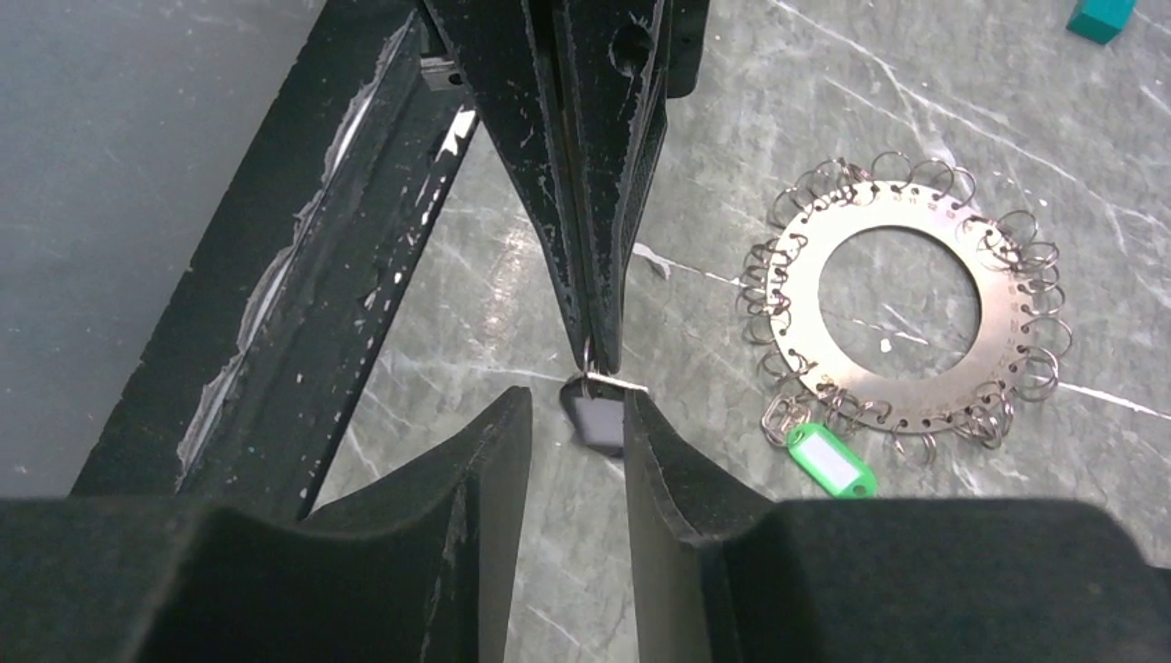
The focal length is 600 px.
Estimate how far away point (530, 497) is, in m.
0.30
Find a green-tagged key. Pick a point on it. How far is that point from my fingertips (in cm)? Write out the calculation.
Where the fingertips would meet: pixel (573, 404), depth ≈ 14.9 cm
Green-tagged key: pixel (831, 463), depth ≈ 29.5 cm
Ahead = object depth − fingertip depth = 29.5 − 14.9 = 14.6 cm
Right of the fingertips ≈ 12.2 cm
Down from the fingertips ≈ 4.8 cm
Distance = √(ahead² + right² + down²) = √(14.6² + 12.2² + 4.8²) = 19.6 cm
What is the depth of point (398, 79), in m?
0.36
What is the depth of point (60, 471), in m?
0.30
